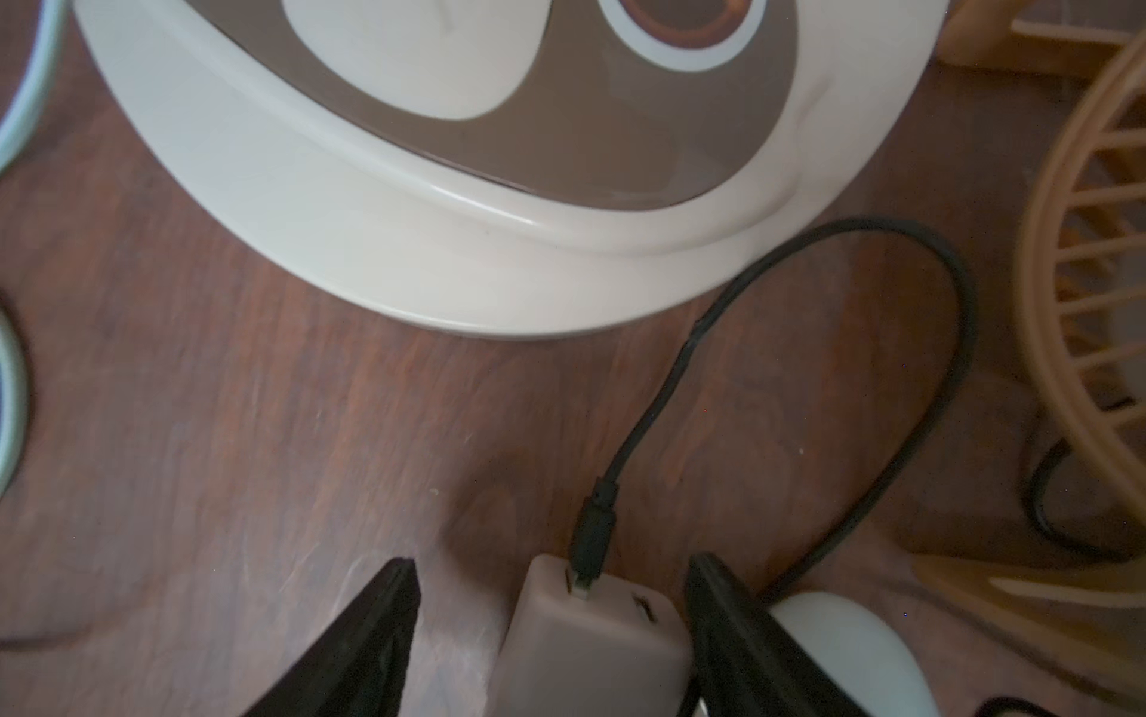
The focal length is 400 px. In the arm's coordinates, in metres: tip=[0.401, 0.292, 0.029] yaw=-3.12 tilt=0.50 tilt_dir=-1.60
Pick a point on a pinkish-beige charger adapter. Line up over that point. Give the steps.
Pinkish-beige charger adapter: pixel (594, 655)
Where the gripper would land: (556, 581)
Error right in the image ≈ 0.009 m
Error up in the image ≈ -0.011 m
Image right, in the arm's axes = (cos(yaw), sin(yaw)) = (cos(-3.12), sin(-3.12)) = (-1.000, -0.022)
Image up, in the arm's axes = (-sin(yaw), cos(yaw)) = (0.022, -1.000)
Move = error right × image right + error up × image up = 0.009 × (-1.000, -0.022) + (-0.011) × (0.022, -1.000) = (-0.009, 0.011) m
Target = tip + move = (0.401, 0.292) + (-0.009, 0.011) = (0.392, 0.303) m
Length of the move = √((-0.009)² + 0.011²) = 0.014 m
Already lined up (within 0.02 m)? 0.014 < 0.02, so yes
